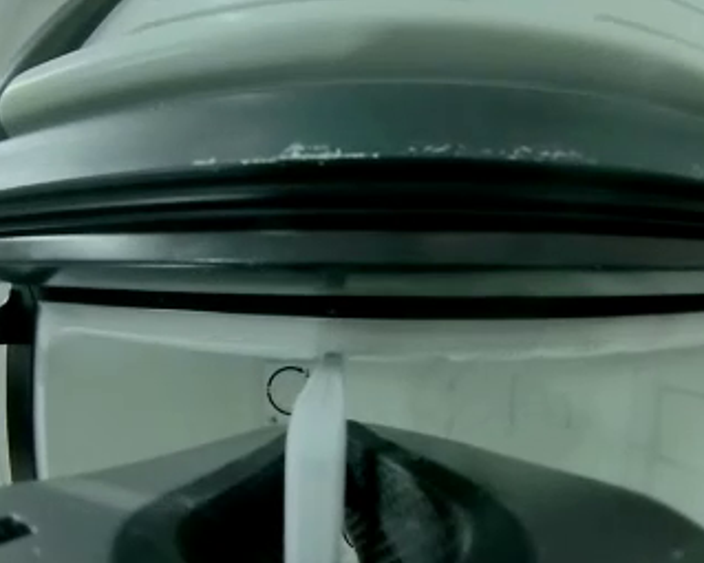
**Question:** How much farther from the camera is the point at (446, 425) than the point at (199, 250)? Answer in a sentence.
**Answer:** Depth-wise, the point at (446, 425) exceeds the point at (199, 250) by 213 millimeters.

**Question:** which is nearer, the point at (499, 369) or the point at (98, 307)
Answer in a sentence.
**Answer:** Comparing the point at (499, 369) with the point at (98, 307), the nearer to the camera is the point at (98, 307).

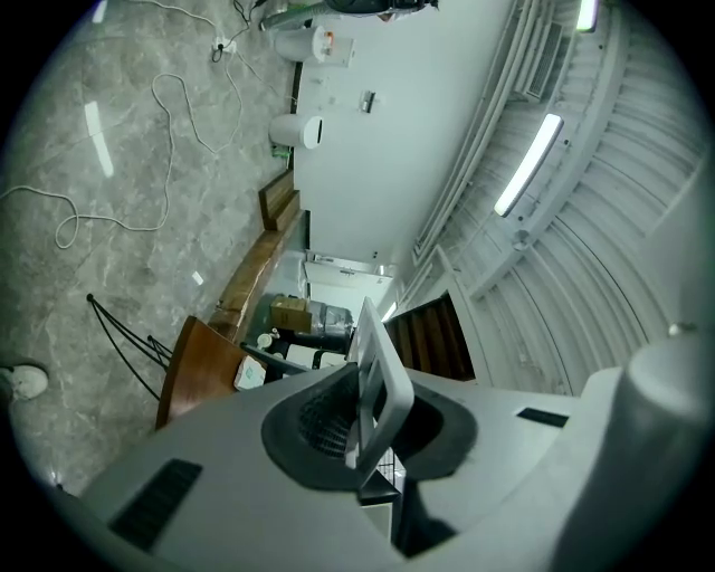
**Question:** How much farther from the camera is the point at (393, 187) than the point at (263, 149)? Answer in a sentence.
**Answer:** Depth-wise, the point at (393, 187) exceeds the point at (263, 149) by 1110 millimeters.

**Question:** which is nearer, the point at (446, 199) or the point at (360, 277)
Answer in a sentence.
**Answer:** Comparing the point at (446, 199) with the point at (360, 277), the nearer to the camera is the point at (446, 199).

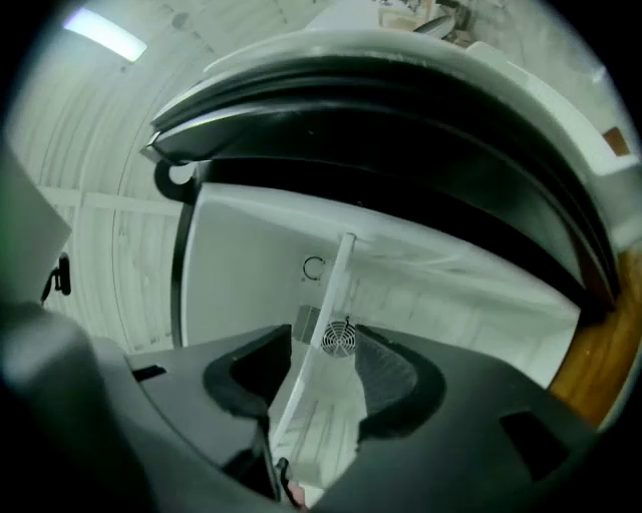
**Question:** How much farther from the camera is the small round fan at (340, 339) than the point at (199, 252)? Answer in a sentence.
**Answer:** Depth-wise, the small round fan at (340, 339) exceeds the point at (199, 252) by 169 millimeters.

